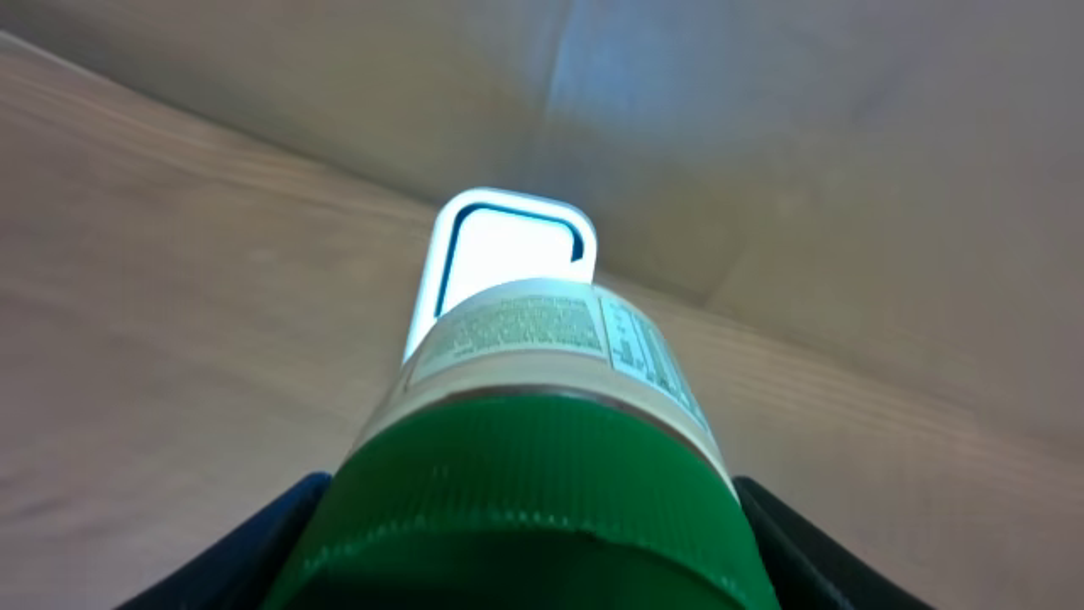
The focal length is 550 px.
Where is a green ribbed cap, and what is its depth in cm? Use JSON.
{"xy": [520, 500], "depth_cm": 6.0}
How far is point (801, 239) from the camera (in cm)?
33.6
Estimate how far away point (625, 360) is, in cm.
8.9
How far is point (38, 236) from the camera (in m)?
0.360
